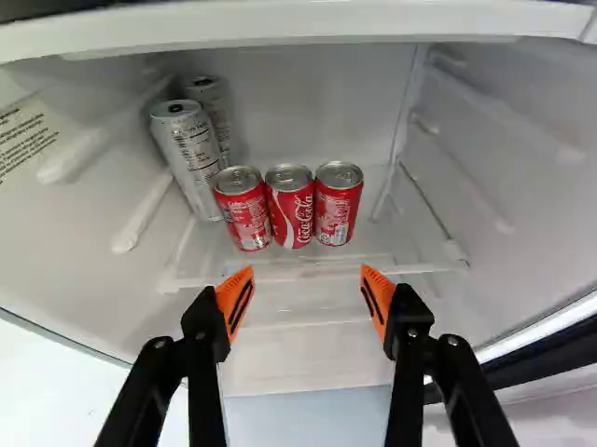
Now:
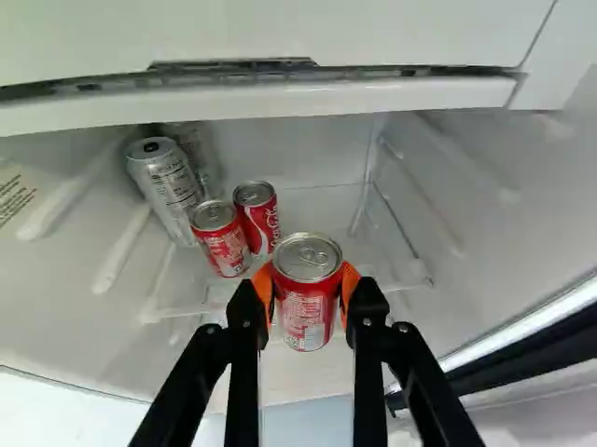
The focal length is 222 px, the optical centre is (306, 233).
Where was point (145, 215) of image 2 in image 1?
[167, 183]
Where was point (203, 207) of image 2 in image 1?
[226, 172]
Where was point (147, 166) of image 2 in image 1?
[171, 125]
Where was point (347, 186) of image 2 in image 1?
[371, 168]
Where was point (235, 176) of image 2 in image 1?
[256, 155]
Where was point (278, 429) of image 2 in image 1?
[291, 416]
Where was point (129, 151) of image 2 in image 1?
[154, 111]
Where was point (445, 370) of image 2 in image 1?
[478, 360]
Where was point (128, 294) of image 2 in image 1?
[148, 260]
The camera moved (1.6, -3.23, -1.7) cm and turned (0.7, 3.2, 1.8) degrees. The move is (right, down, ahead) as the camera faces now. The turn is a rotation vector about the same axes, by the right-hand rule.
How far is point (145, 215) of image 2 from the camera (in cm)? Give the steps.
Match in image 1: (167, 183)
Lens distortion: small
Without the rotation = (167, 183) rotated by (-0.7, -3.2, -1.8) degrees = (148, 189)
Parallax in y = 189 - 215 = -26 px
Pixels from centre = 189 - 233 = -44 px
Depth = (focal length * move down - pixels from centre * move ahead) / parallax = (222 * (-3.23) - (-44) * (-1.7)) / (-26) = (-717.06 - 74.8) / (-26) = -791.86 / (-26) = 30.5 cm
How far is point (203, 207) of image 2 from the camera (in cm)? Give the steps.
Match in image 1: (226, 172)
Lens distortion: small
Without the rotation = (226, 172) rotated by (-0.7, -3.2, -1.8) degrees = (210, 176)
Parallax in y = 176 - 207 = -31 px
Pixels from centre = 176 - 233 = -57 px
Depth = (focal length * move down - pixels from centre * move ahead) / parallax = (222 * (-3.23) - (-57) * (-1.7)) / (-31) = (-717.06 - 96.9) / (-31) = -813.96 / (-31) = 26.3 cm
